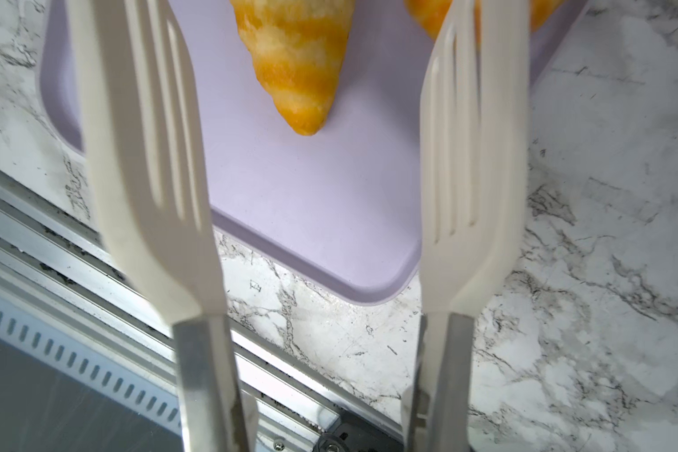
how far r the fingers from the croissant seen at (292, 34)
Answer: ~16.3 centimeters
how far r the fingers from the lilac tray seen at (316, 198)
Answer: ~14.7 centimeters
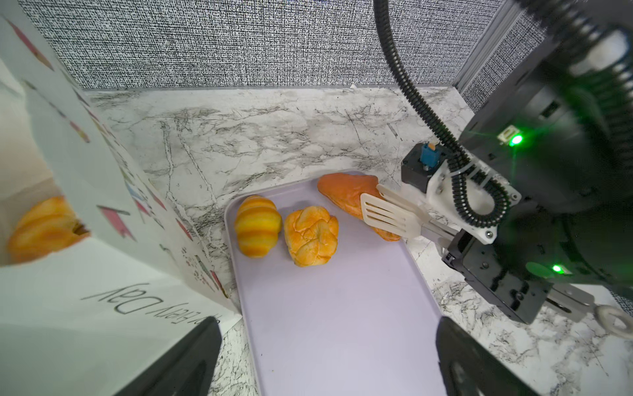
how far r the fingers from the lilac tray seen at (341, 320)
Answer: ~24.2 centimeters
